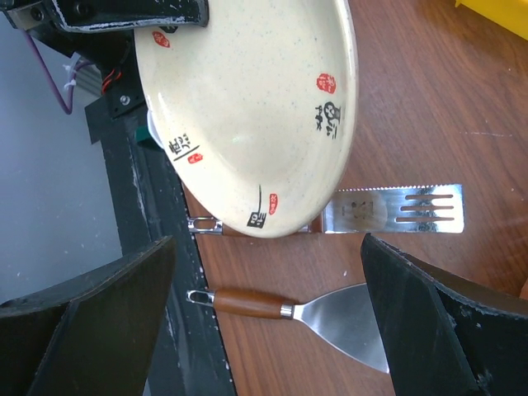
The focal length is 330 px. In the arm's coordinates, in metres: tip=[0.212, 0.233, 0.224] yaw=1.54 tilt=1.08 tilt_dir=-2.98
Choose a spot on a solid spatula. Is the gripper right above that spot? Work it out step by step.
Solid spatula: at (340, 315)
Spot straight below the gripper: (274, 243)
Offset right in the image ≈ 0.002 m
Offset up in the image ≈ -0.065 m
Image right, in the arm's axes = (cos(yaw), sin(yaw)) = (cos(1.54), sin(1.54)) = (0.031, 1.000)
Image up, in the arm's axes = (-sin(yaw), cos(yaw)) = (-1.000, 0.031)
Move = offset right * image right + offset up * image up = 0.002 * (0.031, 1.000) + (-0.065) * (-1.000, 0.031) = (0.065, 0.000) m
New position = tip + move = (0.212, 0.233) + (0.065, 0.000) = (0.277, 0.233) m
Distance to move = sqrt(0.065^2 + 0.000^2) = 0.065 m
Lined up (within 0.02 m)? 0.065 >= 0.02, so no
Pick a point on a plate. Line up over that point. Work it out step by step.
Plate: at (252, 92)
Spot straight below the gripper: (274, 243)
Offset right in the image ≈ -0.007 m
Offset up in the image ≈ 0.074 m
Image right, in the arm's axes = (cos(yaw), sin(yaw)) = (cos(1.54), sin(1.54)) = (0.031, 1.000)
Image up, in the arm's axes = (-sin(yaw), cos(yaw)) = (-1.000, 0.031)
Move = offset right * image right + offset up * image up = -0.007 * (0.031, 1.000) + 0.074 * (-1.000, 0.031) = (-0.074, -0.005) m
New position = tip + move = (0.212, 0.233) + (-0.074, -0.005) = (0.138, 0.228) m
Distance to move = sqrt((-0.074)^2 + (-0.005)^2) = 0.074 m
Lined up to begin with (within 0.02 m)? 0.074 >= 0.02, so no
